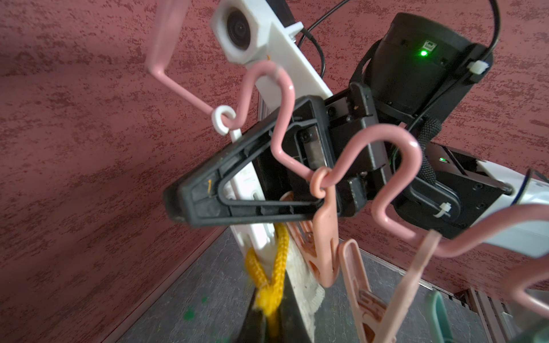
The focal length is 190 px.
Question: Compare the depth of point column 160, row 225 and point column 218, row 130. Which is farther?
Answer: point column 160, row 225

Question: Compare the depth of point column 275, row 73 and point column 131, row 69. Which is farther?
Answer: point column 131, row 69

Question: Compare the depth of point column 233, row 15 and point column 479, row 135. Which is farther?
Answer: point column 479, row 135

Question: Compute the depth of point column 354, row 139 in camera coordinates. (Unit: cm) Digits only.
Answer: 6.8

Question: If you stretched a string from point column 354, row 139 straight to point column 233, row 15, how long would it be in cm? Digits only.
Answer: 10.7

